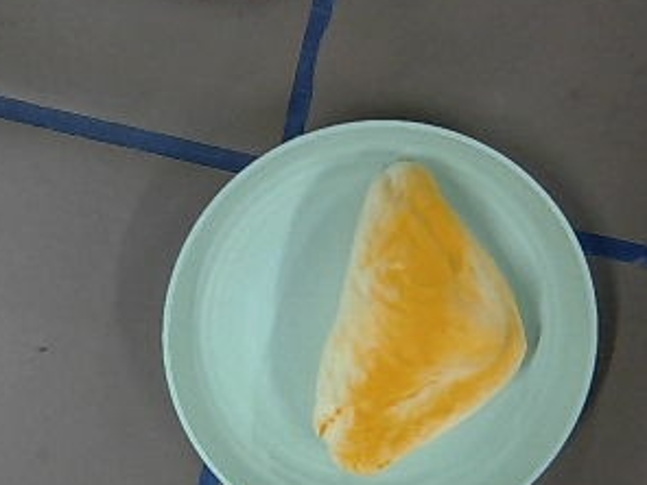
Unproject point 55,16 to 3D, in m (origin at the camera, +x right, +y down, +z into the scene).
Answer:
(-0.125, -0.105, 0.468)

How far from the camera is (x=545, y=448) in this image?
486 millimetres

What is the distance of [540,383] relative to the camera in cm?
48.8

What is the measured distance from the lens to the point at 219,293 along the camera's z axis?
47.5 centimetres

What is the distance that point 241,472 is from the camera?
0.481m

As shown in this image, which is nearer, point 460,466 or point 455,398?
point 455,398

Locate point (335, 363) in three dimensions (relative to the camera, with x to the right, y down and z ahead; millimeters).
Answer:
(5, 55, 458)

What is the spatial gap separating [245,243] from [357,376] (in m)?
0.081

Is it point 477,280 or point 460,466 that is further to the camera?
point 460,466

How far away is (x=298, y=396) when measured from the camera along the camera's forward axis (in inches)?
19.19

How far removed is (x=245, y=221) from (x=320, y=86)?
7.3 cm

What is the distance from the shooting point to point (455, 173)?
474 millimetres

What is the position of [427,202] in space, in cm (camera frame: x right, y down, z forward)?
(4.6, -1.8, 45.6)

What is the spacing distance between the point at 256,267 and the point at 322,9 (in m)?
0.124

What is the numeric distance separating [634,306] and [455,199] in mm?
104

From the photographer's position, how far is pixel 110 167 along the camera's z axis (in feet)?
1.565

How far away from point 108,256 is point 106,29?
0.107 m

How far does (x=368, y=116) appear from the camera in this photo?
48.3 centimetres

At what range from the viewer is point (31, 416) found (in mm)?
486

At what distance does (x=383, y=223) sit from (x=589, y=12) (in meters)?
0.142
